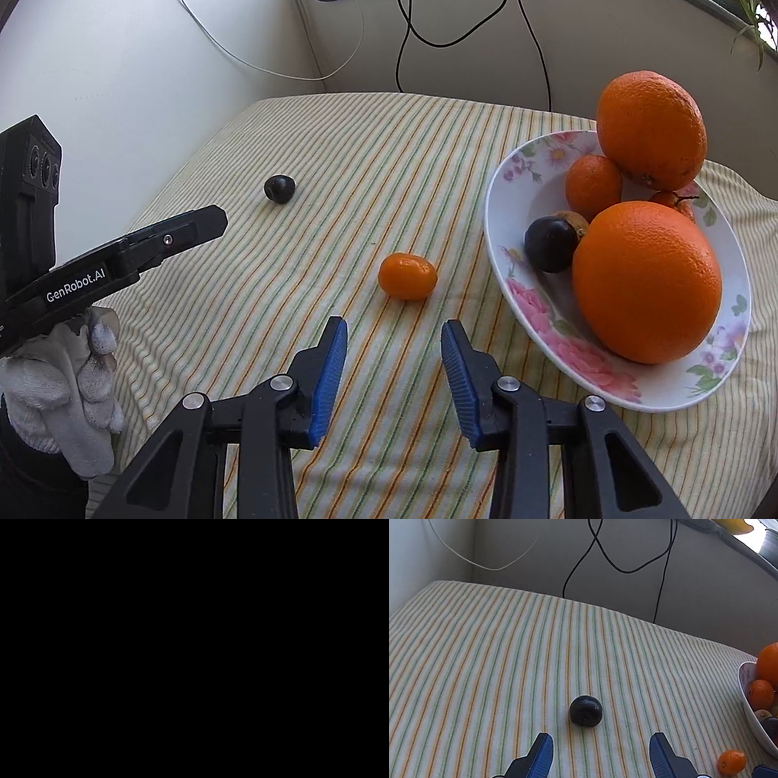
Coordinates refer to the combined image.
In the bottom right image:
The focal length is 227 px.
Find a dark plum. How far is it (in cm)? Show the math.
Position in the image: (586, 709)
Opposite edges: (569, 711), (602, 711)
Apparent size = 602 - 569 = 33 px
Actual size: about 2.4 cm
Depth = focal length * actual size / apparent size = 227 * 2.4 / 33 = 16.5 cm
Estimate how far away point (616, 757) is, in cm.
15.4
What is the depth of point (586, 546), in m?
0.38
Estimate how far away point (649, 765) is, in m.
0.15
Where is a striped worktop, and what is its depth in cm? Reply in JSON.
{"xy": [459, 670], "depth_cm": 15.5}
